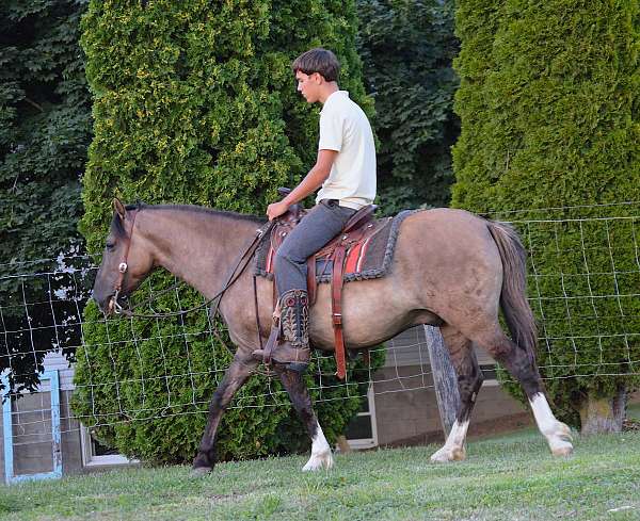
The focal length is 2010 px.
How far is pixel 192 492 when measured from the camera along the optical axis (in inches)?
433

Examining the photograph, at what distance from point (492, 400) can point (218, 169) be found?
58.6 ft

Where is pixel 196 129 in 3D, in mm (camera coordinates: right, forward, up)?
(-1071, 17469, 1141)

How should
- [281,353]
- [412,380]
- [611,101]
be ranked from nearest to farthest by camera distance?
[281,353] → [611,101] → [412,380]

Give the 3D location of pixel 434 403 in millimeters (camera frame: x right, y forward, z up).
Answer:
(1937, 33937, -2415)

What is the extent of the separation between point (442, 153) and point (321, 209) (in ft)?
42.3

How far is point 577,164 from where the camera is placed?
1703 centimetres

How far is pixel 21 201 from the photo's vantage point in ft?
73.4

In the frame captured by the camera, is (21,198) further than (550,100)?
Yes

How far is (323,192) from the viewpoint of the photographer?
1312 cm

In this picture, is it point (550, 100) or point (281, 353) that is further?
point (550, 100)

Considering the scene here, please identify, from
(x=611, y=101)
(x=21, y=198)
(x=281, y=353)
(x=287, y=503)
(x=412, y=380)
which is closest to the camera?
(x=287, y=503)

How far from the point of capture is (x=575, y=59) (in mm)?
17141

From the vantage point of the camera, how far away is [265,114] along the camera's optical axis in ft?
56.9

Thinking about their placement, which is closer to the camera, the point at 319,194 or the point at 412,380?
the point at 319,194

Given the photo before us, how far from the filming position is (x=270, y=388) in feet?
55.2

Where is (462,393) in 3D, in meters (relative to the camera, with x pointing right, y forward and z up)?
(0.95, 13.42, -0.89)

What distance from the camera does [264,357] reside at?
12.9 metres

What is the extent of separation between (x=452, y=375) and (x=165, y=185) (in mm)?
3043

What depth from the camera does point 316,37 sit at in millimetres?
18312

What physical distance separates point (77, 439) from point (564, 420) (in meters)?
15.3

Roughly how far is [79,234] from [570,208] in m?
7.07

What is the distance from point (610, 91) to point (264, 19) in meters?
3.07
